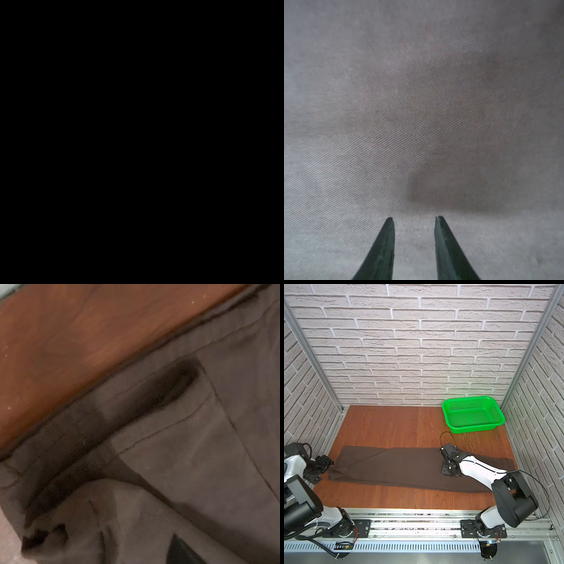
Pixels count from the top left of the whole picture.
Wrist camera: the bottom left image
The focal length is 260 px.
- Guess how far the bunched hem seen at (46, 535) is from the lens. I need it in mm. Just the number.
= 148
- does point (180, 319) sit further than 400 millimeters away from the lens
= No
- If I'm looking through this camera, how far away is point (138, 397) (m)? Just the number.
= 0.172
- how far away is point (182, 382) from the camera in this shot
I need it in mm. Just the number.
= 181
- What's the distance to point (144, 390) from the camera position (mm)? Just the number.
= 172
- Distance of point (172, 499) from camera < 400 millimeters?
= Yes
